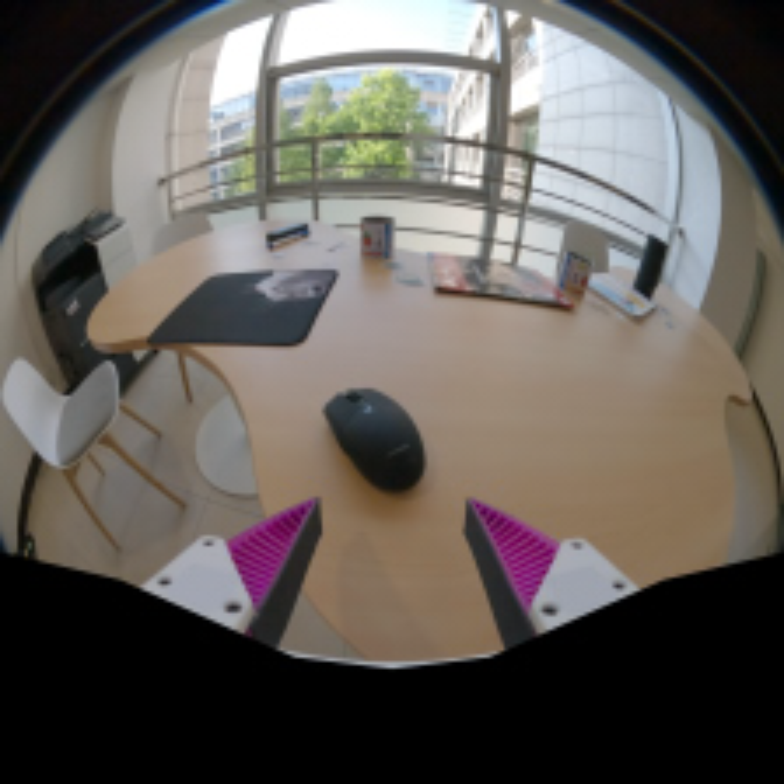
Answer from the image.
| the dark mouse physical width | 2.3 in |
